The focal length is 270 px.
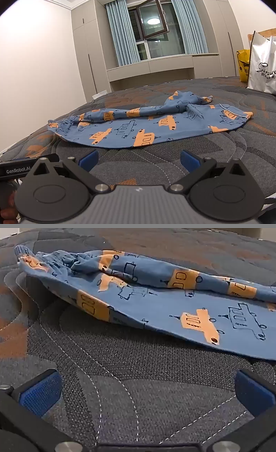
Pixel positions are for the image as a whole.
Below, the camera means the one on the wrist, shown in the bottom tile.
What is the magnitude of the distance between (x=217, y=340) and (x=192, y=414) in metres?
0.112

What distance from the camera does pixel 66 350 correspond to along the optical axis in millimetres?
247

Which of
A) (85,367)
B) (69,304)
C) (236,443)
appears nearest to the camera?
(236,443)

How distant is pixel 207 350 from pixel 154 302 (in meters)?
0.122

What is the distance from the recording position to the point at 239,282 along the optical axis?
397mm

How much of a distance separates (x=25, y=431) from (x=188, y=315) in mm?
284

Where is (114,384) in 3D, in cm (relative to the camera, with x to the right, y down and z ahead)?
(-1.8, 3.5, 21.3)

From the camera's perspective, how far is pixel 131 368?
232 millimetres

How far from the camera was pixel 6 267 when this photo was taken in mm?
454

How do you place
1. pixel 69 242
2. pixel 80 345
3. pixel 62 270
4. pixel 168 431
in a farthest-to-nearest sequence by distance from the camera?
pixel 69 242, pixel 62 270, pixel 80 345, pixel 168 431

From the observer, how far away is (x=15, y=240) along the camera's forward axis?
2.318 ft

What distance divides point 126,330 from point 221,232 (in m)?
1.249

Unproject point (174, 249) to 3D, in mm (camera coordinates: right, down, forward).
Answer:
(105, -260, 737)

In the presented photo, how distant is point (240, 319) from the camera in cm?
34.4

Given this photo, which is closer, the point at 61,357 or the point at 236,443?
the point at 236,443

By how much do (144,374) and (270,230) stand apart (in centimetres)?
197.2

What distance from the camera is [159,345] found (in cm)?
26.6

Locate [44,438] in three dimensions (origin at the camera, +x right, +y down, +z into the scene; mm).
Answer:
(-26, 28, 70)

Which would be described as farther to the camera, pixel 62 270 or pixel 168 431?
pixel 62 270

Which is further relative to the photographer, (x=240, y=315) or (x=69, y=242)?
(x=69, y=242)

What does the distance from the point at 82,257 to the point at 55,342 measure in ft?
0.739

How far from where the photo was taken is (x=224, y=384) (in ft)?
0.739

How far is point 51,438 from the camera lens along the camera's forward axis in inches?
2.74
